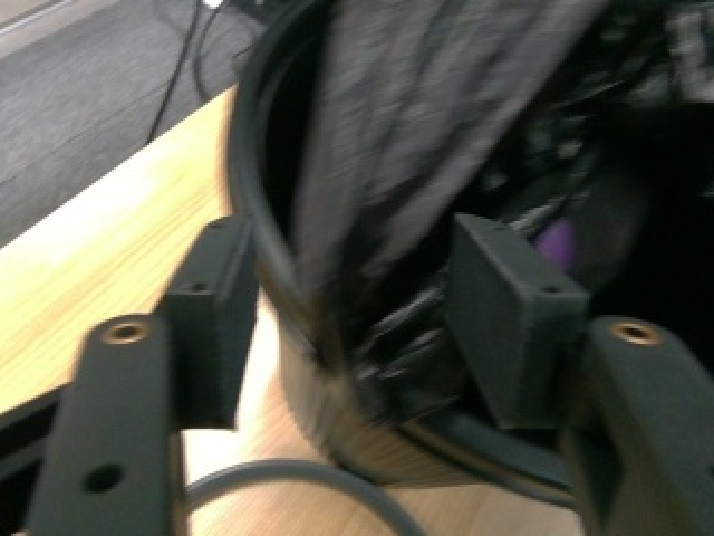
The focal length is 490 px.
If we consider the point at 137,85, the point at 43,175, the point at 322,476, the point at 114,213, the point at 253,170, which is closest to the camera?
the point at 253,170

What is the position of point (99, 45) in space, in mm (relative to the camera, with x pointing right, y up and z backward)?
(-798, 687, -1440)

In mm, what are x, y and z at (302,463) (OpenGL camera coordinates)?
(-42, -148, -363)

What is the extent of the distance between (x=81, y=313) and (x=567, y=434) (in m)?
0.411

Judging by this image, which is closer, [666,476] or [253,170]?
[666,476]

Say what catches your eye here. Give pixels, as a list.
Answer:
- bag (411, 123)

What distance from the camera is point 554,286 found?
8.1 cm

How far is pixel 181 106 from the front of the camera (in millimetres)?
1373

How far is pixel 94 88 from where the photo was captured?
135.1 centimetres

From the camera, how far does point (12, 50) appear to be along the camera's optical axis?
1373 millimetres

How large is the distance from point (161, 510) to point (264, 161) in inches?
6.07

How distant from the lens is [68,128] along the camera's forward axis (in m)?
1.261

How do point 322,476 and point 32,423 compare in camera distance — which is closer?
point 32,423

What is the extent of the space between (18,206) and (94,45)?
0.623 meters

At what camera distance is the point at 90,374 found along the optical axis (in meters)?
0.064

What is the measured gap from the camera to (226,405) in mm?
82

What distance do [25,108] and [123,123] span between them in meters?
0.272

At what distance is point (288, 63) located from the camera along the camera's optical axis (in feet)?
0.659
